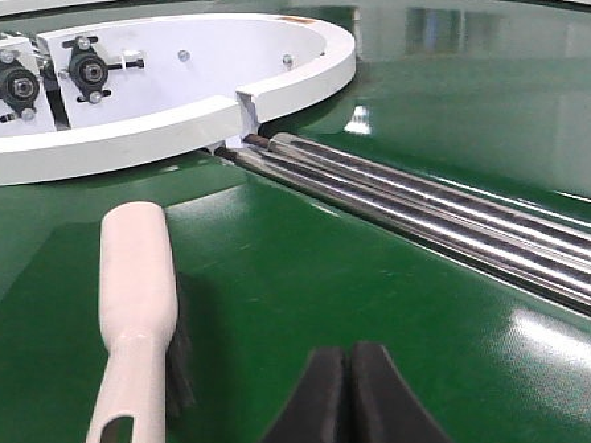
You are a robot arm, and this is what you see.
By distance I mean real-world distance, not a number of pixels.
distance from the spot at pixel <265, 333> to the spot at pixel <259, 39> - 78.6 cm
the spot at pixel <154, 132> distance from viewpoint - 62.1 cm
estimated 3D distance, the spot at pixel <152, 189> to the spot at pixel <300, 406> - 51.1 cm
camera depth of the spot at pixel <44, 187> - 60.9 cm
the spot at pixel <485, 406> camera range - 31.0 cm
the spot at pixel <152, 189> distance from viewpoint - 58.6 cm
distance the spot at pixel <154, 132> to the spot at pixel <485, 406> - 41.9 cm
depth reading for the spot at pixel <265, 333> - 38.5 cm
